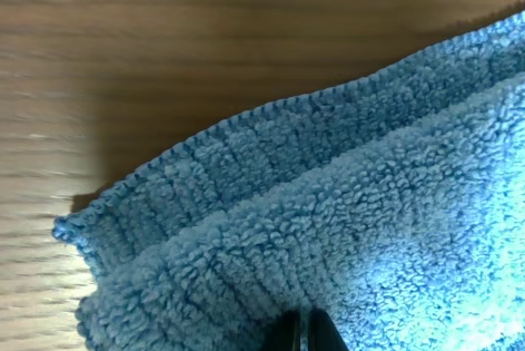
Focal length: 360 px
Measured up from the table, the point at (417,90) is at 0.000 m.
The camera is 0.086 m above the table.
